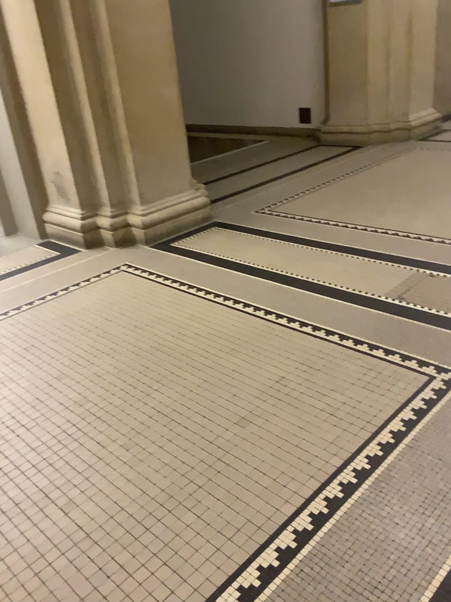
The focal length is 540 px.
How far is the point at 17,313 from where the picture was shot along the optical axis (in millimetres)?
3223

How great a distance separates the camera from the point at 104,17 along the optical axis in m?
3.59

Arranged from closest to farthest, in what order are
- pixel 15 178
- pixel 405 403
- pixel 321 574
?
pixel 321 574
pixel 405 403
pixel 15 178

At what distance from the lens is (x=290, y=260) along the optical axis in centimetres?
355

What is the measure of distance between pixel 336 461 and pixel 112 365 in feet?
3.93

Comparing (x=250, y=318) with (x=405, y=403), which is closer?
(x=405, y=403)

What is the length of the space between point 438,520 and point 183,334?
1.54 metres

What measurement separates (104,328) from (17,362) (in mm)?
469

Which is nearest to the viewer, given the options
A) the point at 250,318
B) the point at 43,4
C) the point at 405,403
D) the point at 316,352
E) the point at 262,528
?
the point at 262,528

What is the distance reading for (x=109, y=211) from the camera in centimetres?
419

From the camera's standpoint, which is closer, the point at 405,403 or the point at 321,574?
the point at 321,574

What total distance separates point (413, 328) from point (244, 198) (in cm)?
258

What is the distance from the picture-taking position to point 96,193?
415cm

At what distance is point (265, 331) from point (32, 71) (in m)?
2.74

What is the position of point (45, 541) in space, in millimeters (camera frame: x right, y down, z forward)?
(-551, 735, 1677)

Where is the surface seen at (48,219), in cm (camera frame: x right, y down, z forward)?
(-141, -65, 431)

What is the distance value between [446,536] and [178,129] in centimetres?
342

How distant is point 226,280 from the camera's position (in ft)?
11.0

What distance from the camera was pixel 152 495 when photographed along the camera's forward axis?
180 cm

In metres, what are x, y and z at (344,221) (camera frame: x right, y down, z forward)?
(0.90, -0.60, 4.10)

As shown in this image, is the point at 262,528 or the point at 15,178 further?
the point at 15,178

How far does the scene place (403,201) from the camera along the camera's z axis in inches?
171

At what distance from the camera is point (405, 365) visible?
233 centimetres
